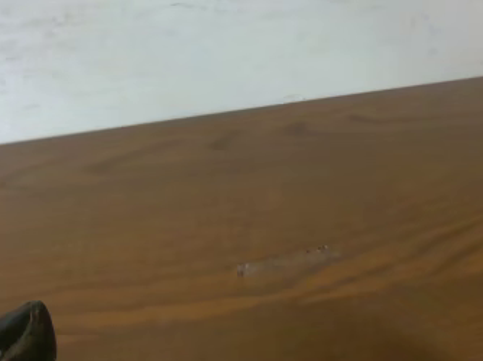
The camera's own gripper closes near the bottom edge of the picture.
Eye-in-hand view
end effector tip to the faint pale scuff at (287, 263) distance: 27.0 cm.
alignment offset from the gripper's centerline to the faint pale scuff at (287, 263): 0.4 cm right and 14.0 cm down.
